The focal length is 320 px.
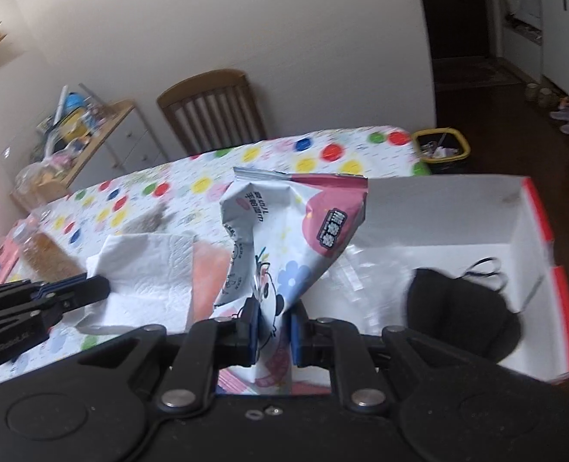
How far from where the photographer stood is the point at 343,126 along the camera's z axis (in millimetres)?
1294

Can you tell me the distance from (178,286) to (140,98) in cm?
131.8

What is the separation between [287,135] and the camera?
1347 millimetres

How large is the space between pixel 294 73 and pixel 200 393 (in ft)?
4.128

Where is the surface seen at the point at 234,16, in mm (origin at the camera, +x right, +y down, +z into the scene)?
(-176, -786, 982)

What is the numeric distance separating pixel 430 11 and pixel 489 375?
2.856 metres

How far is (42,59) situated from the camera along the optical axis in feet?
3.335

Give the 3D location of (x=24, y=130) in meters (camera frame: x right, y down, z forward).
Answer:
(-1.062, -0.416, 0.955)

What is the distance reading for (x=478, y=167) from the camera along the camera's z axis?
1.392 m

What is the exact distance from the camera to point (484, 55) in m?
2.132

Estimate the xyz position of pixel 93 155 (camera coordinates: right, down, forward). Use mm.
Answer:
(-683, -272, 990)

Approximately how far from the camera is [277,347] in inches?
5.11

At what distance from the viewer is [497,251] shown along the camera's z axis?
0.324 m

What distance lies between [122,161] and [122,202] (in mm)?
581

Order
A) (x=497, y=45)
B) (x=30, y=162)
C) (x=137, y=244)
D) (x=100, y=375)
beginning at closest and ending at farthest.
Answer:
(x=100, y=375) < (x=137, y=244) < (x=30, y=162) < (x=497, y=45)

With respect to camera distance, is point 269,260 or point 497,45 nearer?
point 269,260

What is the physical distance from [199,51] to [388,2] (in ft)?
2.423

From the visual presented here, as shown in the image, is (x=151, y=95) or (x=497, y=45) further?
(x=497, y=45)

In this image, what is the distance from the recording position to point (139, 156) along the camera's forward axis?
125.2 cm

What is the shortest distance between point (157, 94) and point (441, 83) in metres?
1.947

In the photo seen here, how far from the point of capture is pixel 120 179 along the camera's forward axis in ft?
2.534

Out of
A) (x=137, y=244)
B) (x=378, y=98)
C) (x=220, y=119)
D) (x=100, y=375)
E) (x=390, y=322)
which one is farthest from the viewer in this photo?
(x=220, y=119)

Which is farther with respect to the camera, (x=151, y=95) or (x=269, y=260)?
(x=151, y=95)
